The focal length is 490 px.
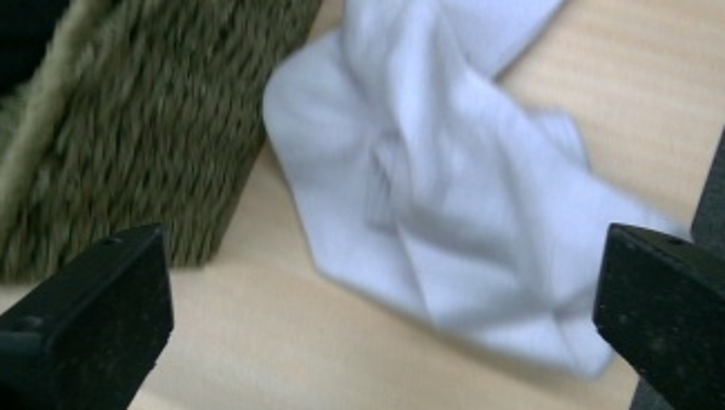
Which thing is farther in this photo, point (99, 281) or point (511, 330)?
point (511, 330)

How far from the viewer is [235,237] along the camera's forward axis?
0.211m

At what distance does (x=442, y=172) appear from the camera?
7.15 inches

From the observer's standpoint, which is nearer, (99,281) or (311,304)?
(99,281)

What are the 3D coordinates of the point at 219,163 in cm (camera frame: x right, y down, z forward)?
(-5.4, -1.6, 18.2)

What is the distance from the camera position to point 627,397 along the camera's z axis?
0.189 metres

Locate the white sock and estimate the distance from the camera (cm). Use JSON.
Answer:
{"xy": [447, 181], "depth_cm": 18.2}

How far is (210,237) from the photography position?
0.199m

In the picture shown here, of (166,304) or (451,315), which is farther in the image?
(451,315)

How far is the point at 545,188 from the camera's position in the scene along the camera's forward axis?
0.594 feet

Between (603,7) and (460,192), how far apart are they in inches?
4.09

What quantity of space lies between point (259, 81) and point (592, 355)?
0.536 ft

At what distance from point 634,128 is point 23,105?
0.275 m

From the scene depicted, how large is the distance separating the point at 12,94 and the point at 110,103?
15.8cm

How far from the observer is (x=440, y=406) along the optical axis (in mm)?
194

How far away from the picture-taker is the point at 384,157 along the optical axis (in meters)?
0.193

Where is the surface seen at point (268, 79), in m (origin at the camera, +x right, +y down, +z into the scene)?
(-0.038, -0.051, 0.196)

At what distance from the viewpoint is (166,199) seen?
0.512 ft
